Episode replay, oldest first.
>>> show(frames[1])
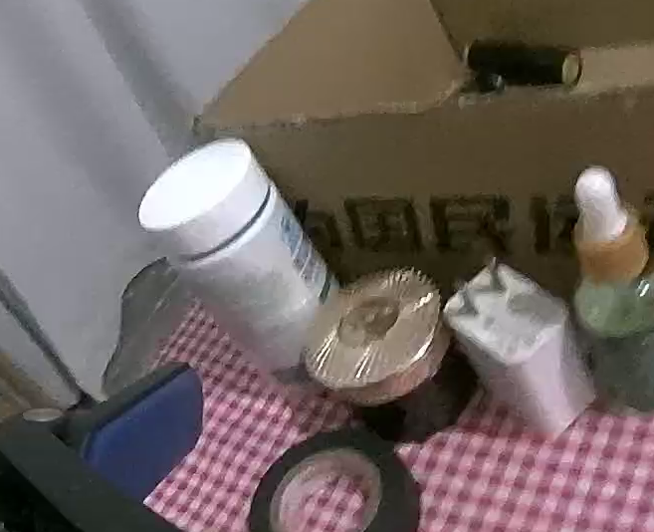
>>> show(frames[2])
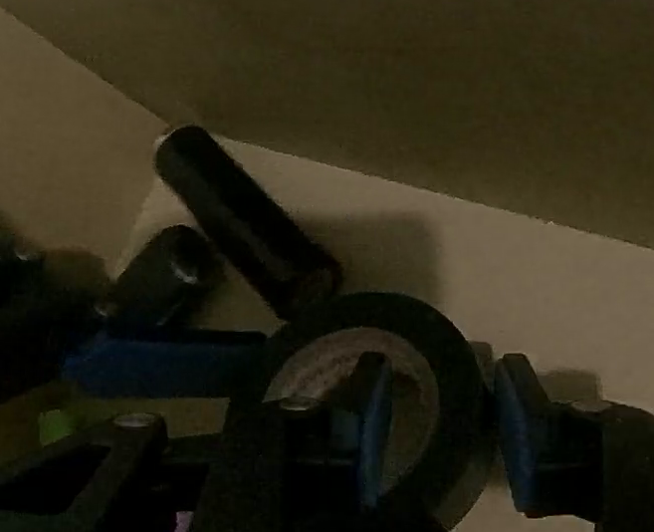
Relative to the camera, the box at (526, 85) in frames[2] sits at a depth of 12.1 centimetres.
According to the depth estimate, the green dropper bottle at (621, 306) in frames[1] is 21.3 centimetres from the camera.
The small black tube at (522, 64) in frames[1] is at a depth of 41.7 centimetres.
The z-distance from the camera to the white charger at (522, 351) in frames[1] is 23.3 centimetres.
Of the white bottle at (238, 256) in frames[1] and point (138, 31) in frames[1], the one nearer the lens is the white bottle at (238, 256) in frames[1].
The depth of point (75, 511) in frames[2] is 7.2 centimetres.
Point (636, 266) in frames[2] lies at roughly 17.7 centimetres from the camera.
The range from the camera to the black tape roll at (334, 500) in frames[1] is 28.3 centimetres.
